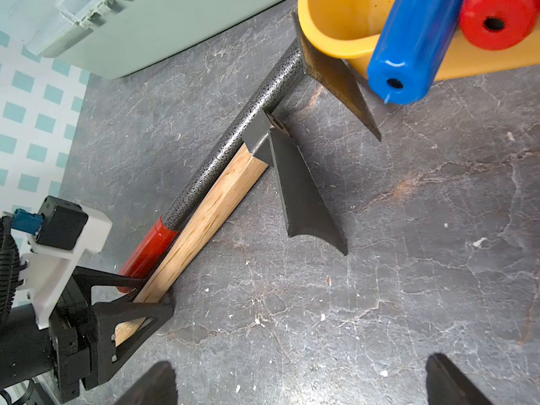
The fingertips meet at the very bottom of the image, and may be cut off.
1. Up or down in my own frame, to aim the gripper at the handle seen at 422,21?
up
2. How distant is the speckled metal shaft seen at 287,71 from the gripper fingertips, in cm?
23.1 cm
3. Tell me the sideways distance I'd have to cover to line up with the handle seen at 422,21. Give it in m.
right by 0.045 m
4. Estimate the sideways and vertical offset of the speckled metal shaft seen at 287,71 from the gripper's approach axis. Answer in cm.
left by 1.0 cm / up by 6.8 cm
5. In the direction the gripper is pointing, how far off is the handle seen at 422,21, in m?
0.068 m
